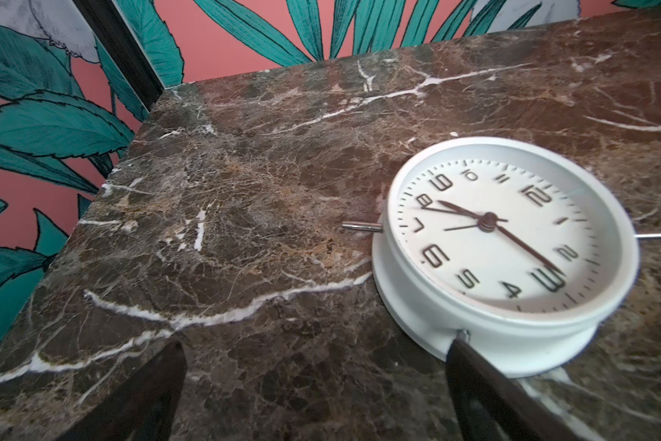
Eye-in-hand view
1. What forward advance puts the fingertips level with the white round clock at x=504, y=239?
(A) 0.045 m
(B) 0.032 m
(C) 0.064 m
A
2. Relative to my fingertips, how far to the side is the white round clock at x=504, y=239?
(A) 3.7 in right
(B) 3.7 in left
A
